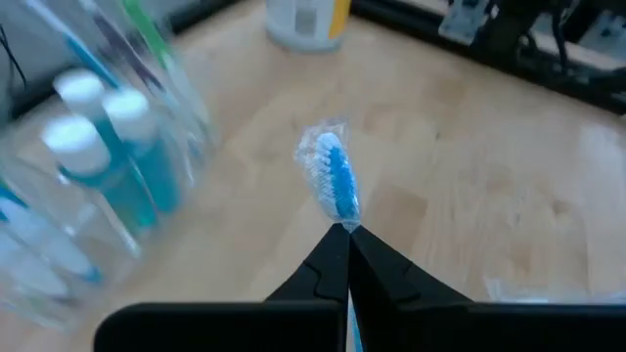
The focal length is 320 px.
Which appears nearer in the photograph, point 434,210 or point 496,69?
point 434,210

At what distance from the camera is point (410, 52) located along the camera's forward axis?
17.44 inches

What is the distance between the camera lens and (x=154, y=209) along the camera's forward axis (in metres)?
0.22

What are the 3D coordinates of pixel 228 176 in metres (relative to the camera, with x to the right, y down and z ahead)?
(-0.075, -0.002, 0.273)

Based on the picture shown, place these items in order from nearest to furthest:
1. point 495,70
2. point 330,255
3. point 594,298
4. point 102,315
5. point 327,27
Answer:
point 330,255 < point 102,315 < point 594,298 < point 327,27 < point 495,70

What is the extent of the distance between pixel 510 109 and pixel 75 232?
0.45m

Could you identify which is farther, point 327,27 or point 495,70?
point 495,70

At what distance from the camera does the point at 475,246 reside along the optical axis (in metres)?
0.26

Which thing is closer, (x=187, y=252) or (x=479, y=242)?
(x=187, y=252)

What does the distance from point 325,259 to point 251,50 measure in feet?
1.23

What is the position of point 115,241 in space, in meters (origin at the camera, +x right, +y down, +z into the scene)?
(-0.124, 0.038, 0.195)

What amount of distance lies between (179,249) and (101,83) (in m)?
0.12

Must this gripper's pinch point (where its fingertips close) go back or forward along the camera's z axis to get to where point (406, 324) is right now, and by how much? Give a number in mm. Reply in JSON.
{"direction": "back", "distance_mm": 56}

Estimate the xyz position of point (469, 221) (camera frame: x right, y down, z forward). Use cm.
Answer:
(13.5, 3.7, 27.6)

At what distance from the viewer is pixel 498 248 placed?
0.26 meters

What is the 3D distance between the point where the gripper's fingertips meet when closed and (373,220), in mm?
160

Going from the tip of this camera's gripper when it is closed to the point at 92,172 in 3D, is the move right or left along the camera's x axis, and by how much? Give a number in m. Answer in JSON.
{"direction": "left", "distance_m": 0.129}

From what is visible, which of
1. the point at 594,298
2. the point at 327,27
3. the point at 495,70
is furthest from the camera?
the point at 495,70

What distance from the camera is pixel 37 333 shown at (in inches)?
7.29

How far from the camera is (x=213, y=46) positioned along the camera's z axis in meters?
0.39

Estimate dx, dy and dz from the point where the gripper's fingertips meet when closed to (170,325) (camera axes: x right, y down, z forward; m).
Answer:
(-0.027, -0.002, -0.074)

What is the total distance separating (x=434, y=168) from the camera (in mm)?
311

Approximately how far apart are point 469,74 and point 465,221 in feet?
0.81

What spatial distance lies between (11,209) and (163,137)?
8.2 centimetres

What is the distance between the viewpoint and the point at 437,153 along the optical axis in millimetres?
325

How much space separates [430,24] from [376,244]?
47.9 cm

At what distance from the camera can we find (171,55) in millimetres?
236
